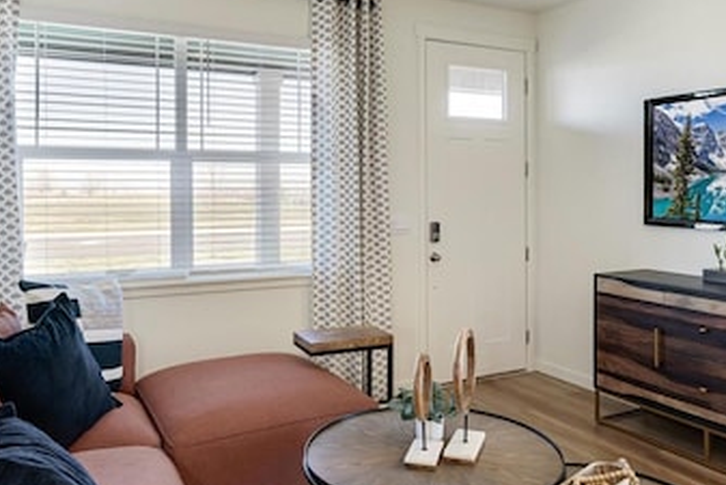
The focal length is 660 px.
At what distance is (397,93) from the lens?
4.13m

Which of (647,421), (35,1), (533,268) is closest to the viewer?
(35,1)

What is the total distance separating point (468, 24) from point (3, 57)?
9.23ft

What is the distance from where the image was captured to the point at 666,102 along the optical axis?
370 centimetres

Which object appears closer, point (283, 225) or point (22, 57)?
point (22, 57)

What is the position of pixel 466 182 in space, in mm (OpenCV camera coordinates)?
(696, -420, 4429)

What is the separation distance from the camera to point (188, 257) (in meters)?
3.63

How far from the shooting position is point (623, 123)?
4.00 metres

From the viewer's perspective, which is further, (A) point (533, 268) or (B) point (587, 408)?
(A) point (533, 268)

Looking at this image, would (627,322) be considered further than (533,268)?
No

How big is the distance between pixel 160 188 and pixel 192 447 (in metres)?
1.53

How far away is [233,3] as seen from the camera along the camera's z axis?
363 cm

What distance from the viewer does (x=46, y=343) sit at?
2364 millimetres

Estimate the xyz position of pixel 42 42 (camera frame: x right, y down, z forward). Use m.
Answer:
(-1.61, -1.01, 3.22)

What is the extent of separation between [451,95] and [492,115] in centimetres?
37

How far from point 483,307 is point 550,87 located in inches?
62.8

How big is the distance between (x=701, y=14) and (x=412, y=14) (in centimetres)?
168

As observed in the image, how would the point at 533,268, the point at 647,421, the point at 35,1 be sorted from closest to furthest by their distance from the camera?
the point at 35,1 < the point at 647,421 < the point at 533,268

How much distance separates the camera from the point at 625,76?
13.0 feet

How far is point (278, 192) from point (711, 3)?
2.60 meters

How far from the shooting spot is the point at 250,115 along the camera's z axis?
373cm

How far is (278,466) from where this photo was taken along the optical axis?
2709 mm

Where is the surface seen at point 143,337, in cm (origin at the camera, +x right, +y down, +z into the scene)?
(-116, 49, 353)
